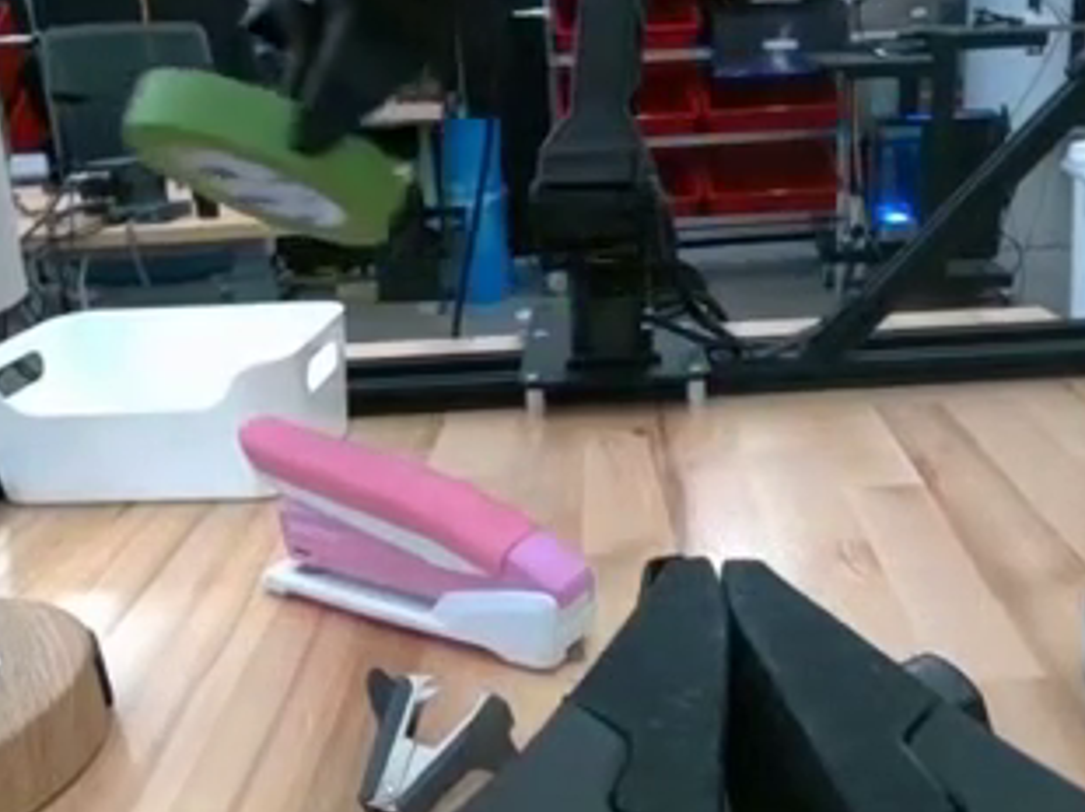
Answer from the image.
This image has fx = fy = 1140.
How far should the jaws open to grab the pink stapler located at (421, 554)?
2.7 inches
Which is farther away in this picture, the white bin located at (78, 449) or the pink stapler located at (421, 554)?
The white bin
